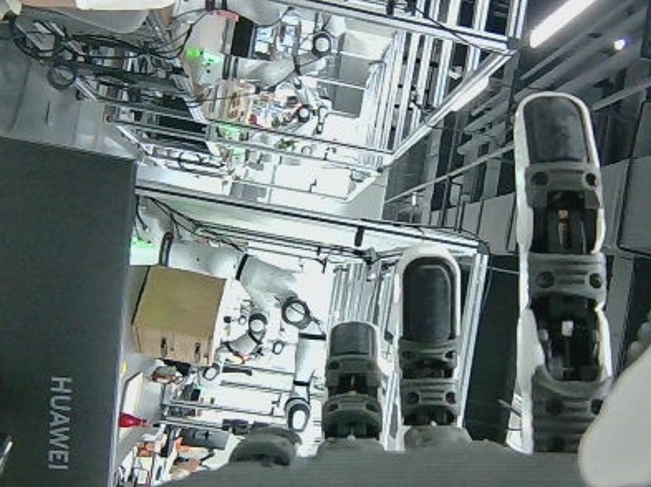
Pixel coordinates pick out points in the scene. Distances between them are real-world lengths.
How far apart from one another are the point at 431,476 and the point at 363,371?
0.12 m

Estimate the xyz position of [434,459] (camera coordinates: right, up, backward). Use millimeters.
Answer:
(14, -28, -98)

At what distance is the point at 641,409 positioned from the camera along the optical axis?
0.258 feet

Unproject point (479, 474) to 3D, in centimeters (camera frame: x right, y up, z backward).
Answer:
(1.9, -2.9, -9.4)

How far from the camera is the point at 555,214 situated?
17.1 cm

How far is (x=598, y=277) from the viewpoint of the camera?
0.551 ft

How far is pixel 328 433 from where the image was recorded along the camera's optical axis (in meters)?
0.21

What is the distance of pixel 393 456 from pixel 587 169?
99 millimetres

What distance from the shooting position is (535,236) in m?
0.17

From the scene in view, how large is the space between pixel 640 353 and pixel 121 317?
661 millimetres

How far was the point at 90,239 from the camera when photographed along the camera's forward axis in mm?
677

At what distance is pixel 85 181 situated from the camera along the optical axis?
0.66 metres

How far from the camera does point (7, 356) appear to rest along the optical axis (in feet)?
2.37

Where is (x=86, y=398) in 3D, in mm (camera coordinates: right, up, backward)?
(-223, -145, -733)

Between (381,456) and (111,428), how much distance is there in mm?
695

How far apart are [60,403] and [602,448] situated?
0.72 metres

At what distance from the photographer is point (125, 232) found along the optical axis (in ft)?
2.21
